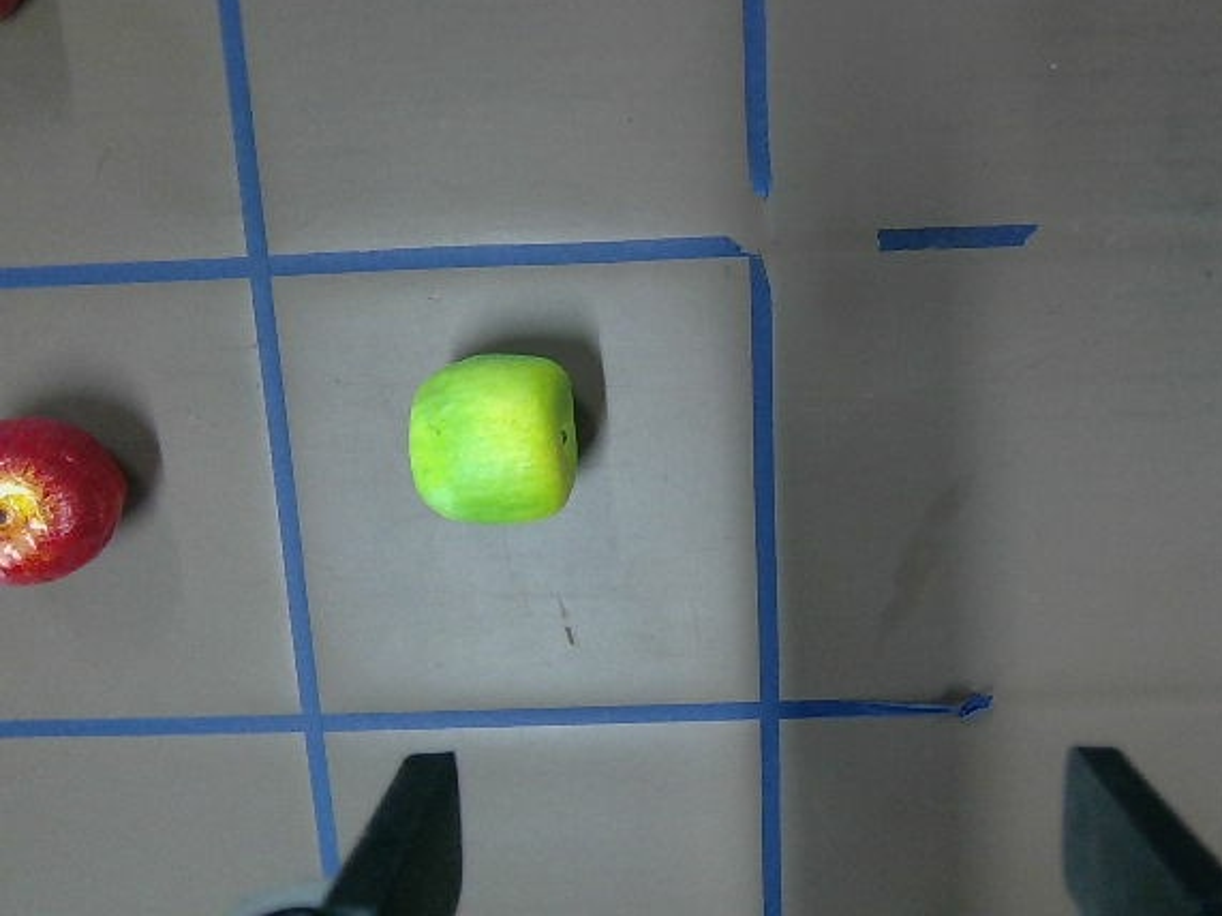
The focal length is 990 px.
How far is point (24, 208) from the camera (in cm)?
47.1
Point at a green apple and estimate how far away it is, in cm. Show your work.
Pixel: (493, 418)
Edge pixels: (493, 354), (493, 521)
Size in pixels = 521 - 354 = 167 px
True size ~ 7.3 cm
Distance = focal length * true size / size in pixels = 990 * 7.3 / 167 = 43.3 cm
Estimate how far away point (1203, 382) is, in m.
0.48
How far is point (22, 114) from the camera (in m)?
0.46
